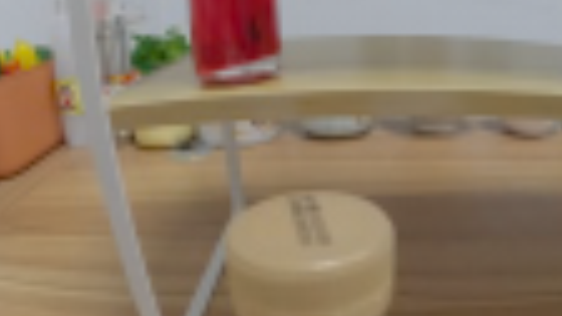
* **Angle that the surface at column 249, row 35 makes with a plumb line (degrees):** 3°
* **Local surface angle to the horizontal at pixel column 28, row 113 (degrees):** 82°
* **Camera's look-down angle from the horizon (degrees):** 21°
